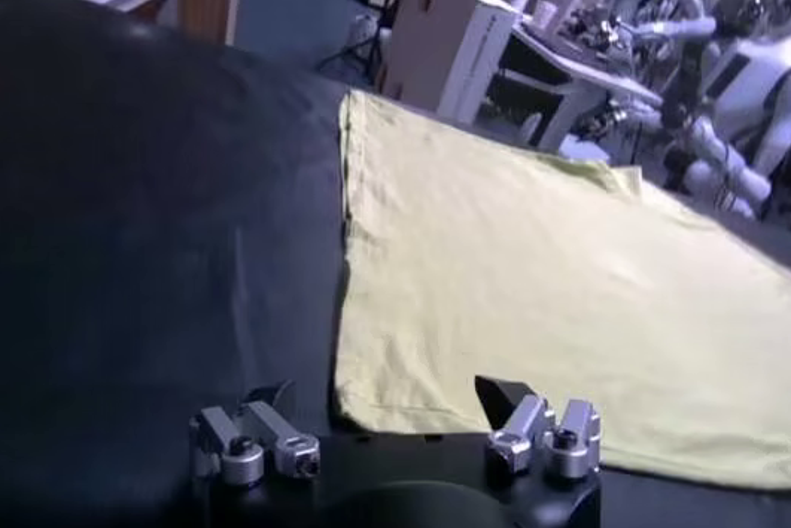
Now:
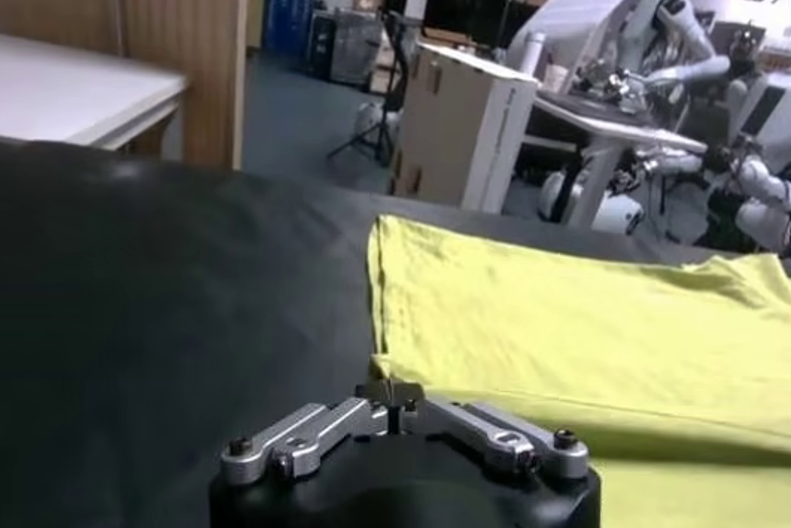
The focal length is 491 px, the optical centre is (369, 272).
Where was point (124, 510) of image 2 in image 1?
[158, 227]
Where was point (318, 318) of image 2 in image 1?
[288, 157]
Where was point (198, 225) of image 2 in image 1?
[200, 82]
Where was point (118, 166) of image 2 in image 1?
[132, 25]
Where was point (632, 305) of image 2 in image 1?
[529, 193]
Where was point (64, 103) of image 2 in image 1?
out of view
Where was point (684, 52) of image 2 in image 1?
[680, 9]
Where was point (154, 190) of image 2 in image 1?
[163, 50]
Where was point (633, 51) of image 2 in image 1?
out of view
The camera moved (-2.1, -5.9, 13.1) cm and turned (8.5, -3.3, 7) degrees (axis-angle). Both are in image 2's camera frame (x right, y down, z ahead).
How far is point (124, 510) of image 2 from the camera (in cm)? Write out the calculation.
Same point in image 1: (158, 227)
Lens distortion: small
Corrected for the turn = (158, 227) rotated by (-8.5, 3.3, -7) degrees = (191, 324)
Disparity in y = 324 − 510 = -186 px
Pixels from centre = 324 − 272 = 52 px
Depth = (focal length × move down − pixels from centre × move ahead) ÷ disparity = (491 × (-5.9) − 52 × 13.1) ÷ (-186) = (-2896.9 − 681.2) ÷ (-186) = -3578.1 ÷ (-186) = 19.2 cm
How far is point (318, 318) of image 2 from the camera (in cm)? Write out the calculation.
Same point in image 1: (288, 157)
Lens distortion: small
Corrected for the turn = (288, 157) rotated by (-8.5, 3.3, -7) degrees = (310, 241)
Disparity in y = 241 − 318 = -77 px
Pixels from centre = 241 − 272 = -31 px
Depth = (focal length × move down − pixels from centre × move ahead) ÷ disparity = (491 × (-5.9) − (-31) × 13.1) ÷ (-77) = (-2896.9 − (-406.1)) ÷ (-77) = -2490.8 ÷ (-77) = 32.3 cm
